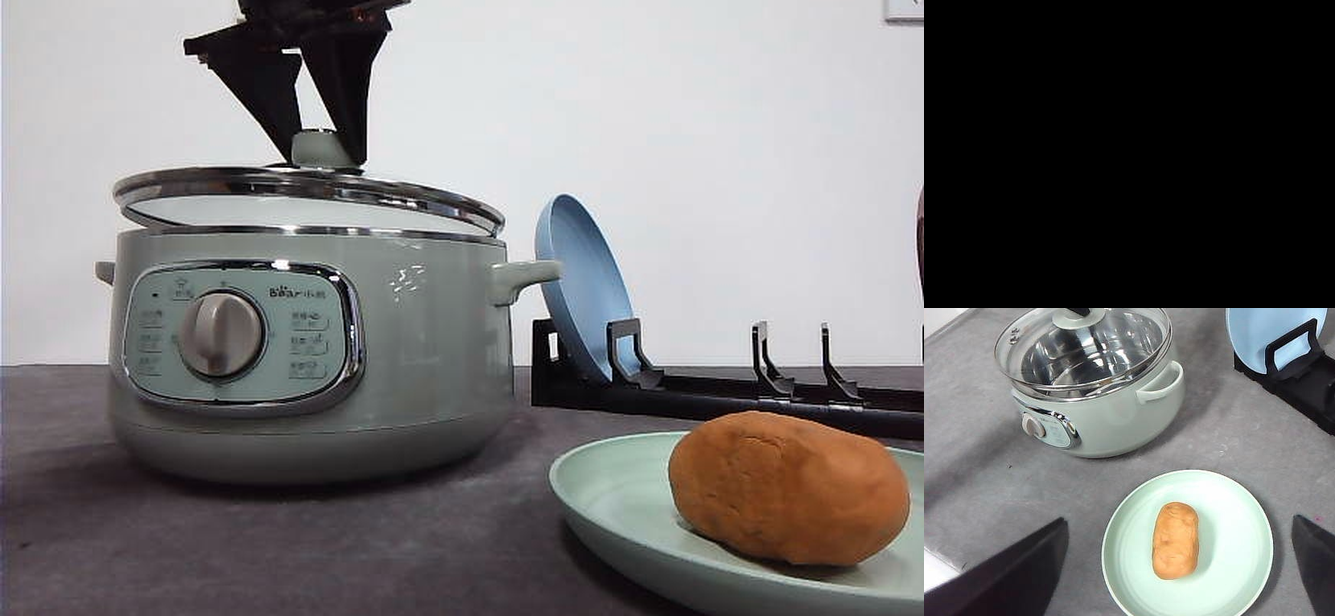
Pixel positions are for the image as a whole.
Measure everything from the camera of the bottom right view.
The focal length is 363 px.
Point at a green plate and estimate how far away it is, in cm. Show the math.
Location: (1238, 571)
Endpoints: (1102, 552), (1273, 552)
Apparent size = 1273 - 1102 = 171 px
Physical size ≈ 19.9 cm
Distance from the camera = focal length * physical size / apparent size = 363 * 19.9 / 171 = 42.2 cm
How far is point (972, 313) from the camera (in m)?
0.903
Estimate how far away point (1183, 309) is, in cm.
79.3
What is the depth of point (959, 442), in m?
0.619
